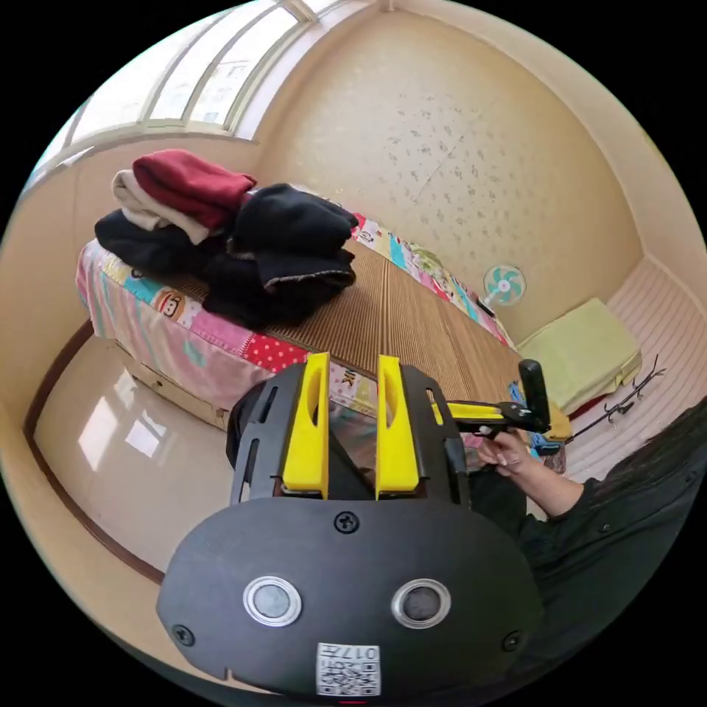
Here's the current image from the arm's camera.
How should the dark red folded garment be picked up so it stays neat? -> Lift it gently, supporting it from underneath
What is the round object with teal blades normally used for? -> Blowing air to cool people
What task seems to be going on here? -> Someone seems to be using hand-held grippers to fold or stack clothes on a bed.
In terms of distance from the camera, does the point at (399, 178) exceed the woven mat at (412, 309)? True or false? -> True
